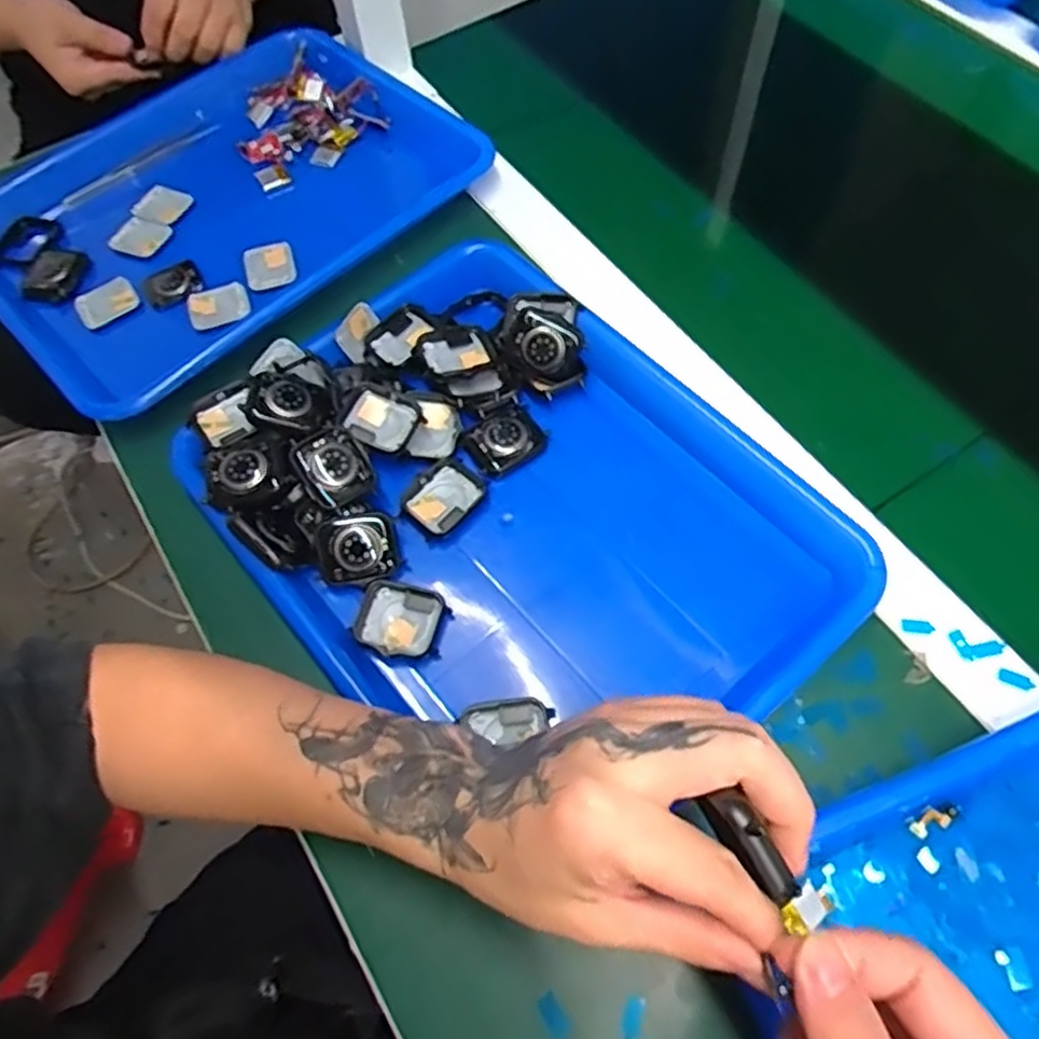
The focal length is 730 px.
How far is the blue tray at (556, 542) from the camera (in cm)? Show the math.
Opposite edges: (372, 300), (822, 664)
True span ≈ 31.4 cm
Apparent span = √((822 − 372)² + (664 − 300)²) = 579 px
Depth = focal length × true span / apparent span = 730 × 31.4 / 579 = 39.6 cm
